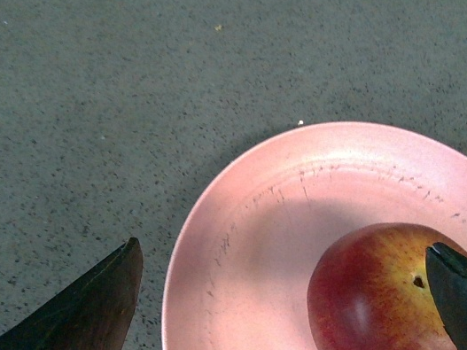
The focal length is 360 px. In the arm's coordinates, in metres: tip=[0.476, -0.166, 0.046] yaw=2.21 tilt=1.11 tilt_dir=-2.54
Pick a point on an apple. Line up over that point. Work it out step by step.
Apple: at (379, 335)
Going straight down, the gripper lands at: (243, 328)
Gap right in the image ≈ 0.043 m
Gap up in the image ≈ -0.014 m
Image right, in the arm's axes = (cos(yaw), sin(yaw)) = (cos(2.21), sin(2.21)) = (-0.597, 0.803)
Image up, in the arm's axes = (-sin(yaw), cos(yaw)) = (-0.803, -0.597)
Move = gap right × image right + gap up × image up = 0.043 × (-0.597, 0.803) + (-0.014) × (-0.803, -0.597) = (-0.014, 0.043) m
Target = tip + move = (0.476, -0.166) + (-0.014, 0.043) = (0.462, -0.123) m
Length of the move = √((-0.014)² + 0.043²) = 0.045 m
Lined up to begin with (within 0.02 m)? 0.045 ≥ 0.02, so no
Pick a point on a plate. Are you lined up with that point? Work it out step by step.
Plate: at (321, 182)
Going straight down, the gripper lands at: (243, 328)
Gap right in the image ≈ 0.048 m
Gap up in the image ≈ 0.091 m
Image right, in the arm's axes = (cos(yaw), sin(yaw)) = (cos(2.21), sin(2.21)) = (-0.597, 0.803)
Image up, in the arm's axes = (-sin(yaw), cos(yaw)) = (-0.803, -0.597)
Move = gap right × image right + gap up × image up = 0.048 × (-0.597, 0.803) + 0.091 × (-0.803, -0.597) = (-0.102, -0.016) m
Target = tip + move = (0.476, -0.166) + (-0.102, -0.016) = (0.374, -0.182) m
Length of the move = √((-0.102)² + (-0.016)²) = 0.103 m
Lined up (within 0.02 m)? 0.103 ≥ 0.02, so no
